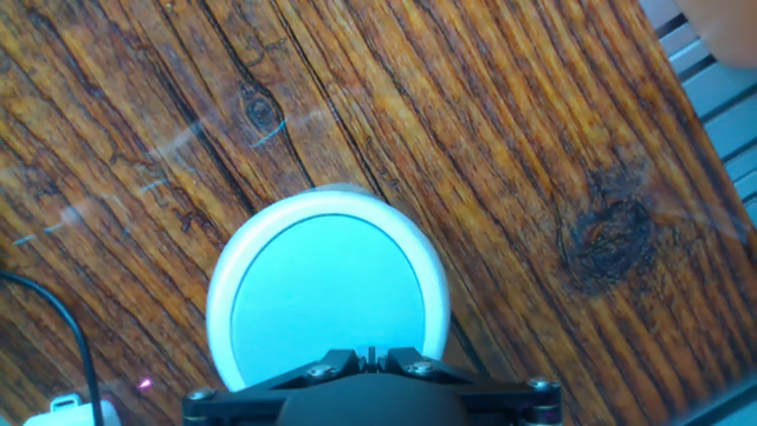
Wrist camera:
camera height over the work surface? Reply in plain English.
The camera is at 16.4 in.
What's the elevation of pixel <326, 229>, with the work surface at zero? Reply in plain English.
It's 5.8 in up.
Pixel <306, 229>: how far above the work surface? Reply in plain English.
It's 5.8 in up.
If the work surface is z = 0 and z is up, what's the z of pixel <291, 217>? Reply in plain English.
It's 5.8 in up.
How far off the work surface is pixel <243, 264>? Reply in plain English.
It's 6.0 in up.
